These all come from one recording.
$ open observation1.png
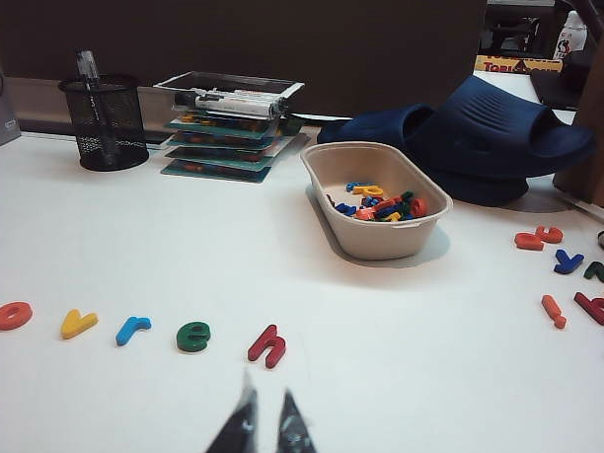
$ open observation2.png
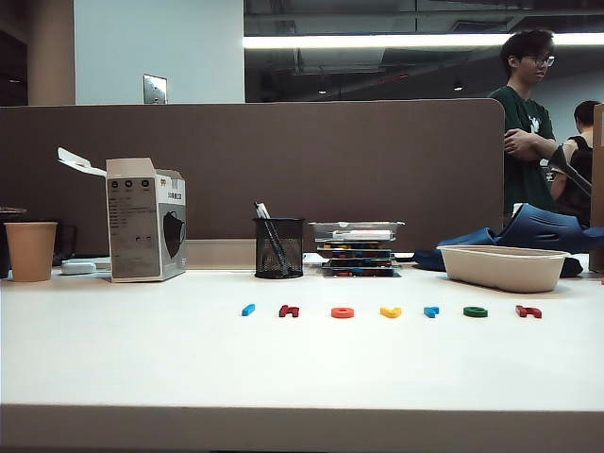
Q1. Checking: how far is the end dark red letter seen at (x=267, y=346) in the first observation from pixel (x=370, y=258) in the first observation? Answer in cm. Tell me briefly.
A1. Somewhere around 13.2 cm.

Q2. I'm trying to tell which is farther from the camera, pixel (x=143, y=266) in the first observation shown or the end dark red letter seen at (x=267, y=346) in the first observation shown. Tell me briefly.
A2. Pixel (x=143, y=266) in the first observation shown, I'd say.

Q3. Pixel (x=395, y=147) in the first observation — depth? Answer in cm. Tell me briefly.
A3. Close to 52.2 cm.

